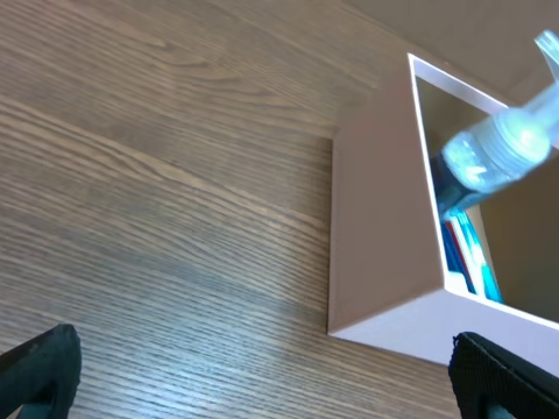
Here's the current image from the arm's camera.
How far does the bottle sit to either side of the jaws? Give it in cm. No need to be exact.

14 right

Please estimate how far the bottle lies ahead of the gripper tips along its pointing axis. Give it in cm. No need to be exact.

16

